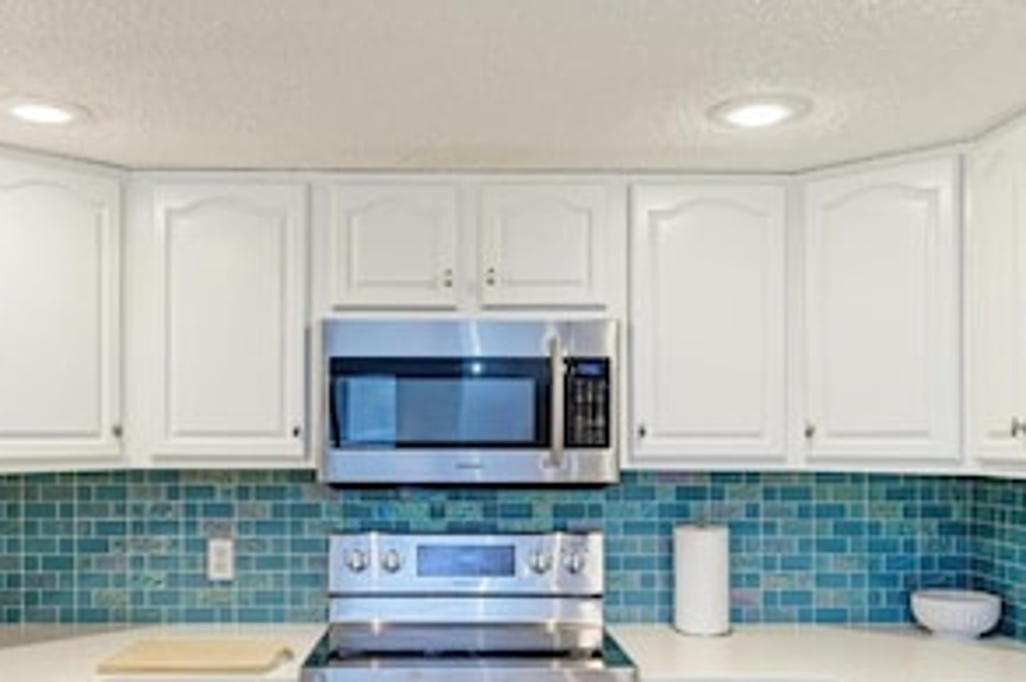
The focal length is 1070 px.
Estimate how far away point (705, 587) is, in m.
2.79
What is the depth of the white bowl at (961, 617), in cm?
279.1
